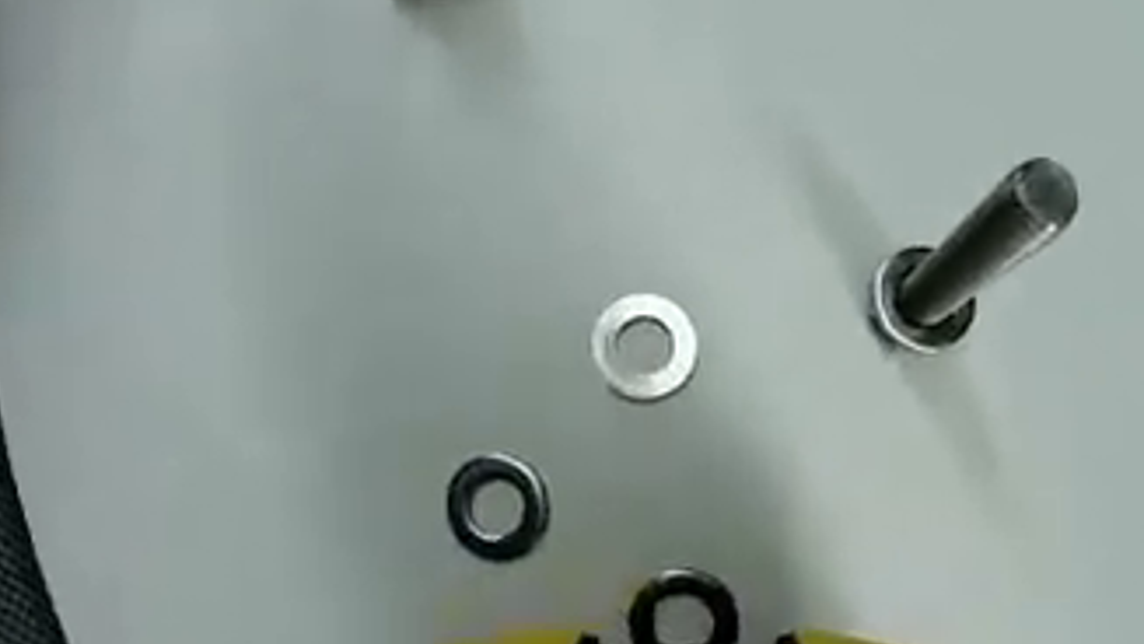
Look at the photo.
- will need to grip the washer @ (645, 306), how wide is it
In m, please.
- 0.019m
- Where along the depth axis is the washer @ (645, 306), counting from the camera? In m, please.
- 0.137m
